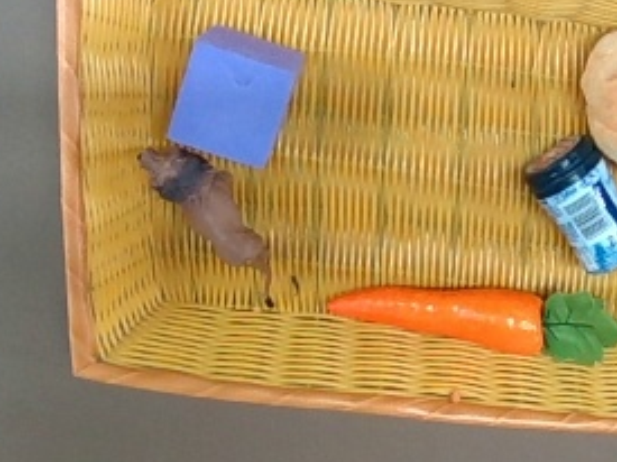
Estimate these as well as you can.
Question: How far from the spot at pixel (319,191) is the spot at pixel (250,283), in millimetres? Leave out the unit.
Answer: 78

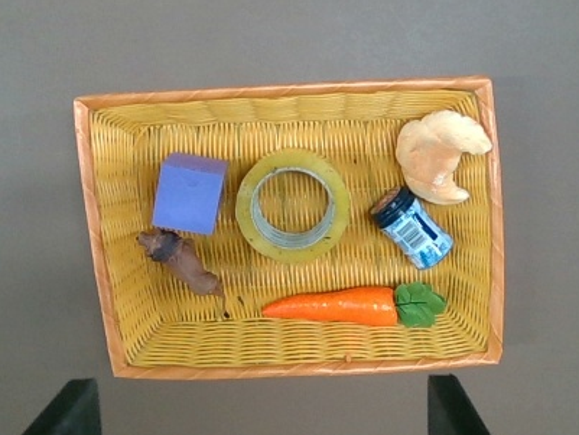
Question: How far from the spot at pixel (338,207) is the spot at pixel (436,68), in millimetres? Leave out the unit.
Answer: 177

